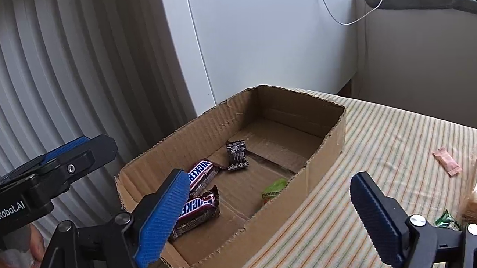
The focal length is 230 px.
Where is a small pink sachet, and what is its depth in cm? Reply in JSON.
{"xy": [451, 167], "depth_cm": 21.6}
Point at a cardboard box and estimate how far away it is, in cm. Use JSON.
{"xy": [292, 132], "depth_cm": 34.2}
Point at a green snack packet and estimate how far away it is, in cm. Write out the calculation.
Position in the image: (271, 188)
Edges: (262, 198), (287, 180)
Apparent span = √((287 − 262)² + (198 − 180)²) = 31 px
Actual span ≈ 3.4 cm
Depth = focal length × actual span ÷ apparent span = 230 × 3.4 ÷ 31 = 25.2 cm
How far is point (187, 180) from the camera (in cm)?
11.1
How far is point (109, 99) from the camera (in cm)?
31.5
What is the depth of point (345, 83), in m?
0.741
